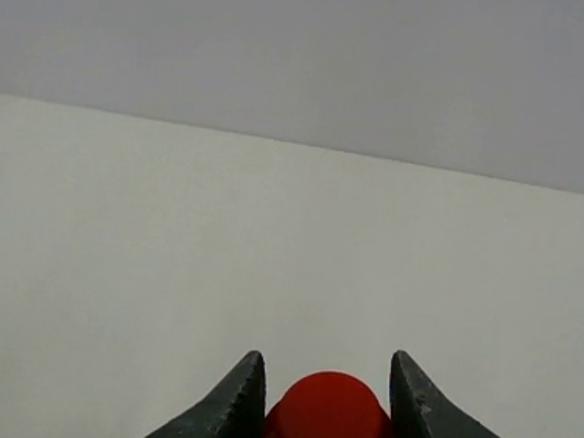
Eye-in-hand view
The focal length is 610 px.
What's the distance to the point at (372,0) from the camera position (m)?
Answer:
~0.411 meters
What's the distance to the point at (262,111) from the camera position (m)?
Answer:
~0.517 meters
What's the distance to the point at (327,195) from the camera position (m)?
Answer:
~0.493 meters
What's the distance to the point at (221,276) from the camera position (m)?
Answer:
~0.450 meters
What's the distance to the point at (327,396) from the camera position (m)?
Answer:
~0.114 meters
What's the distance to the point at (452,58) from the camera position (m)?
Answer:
~0.423 meters
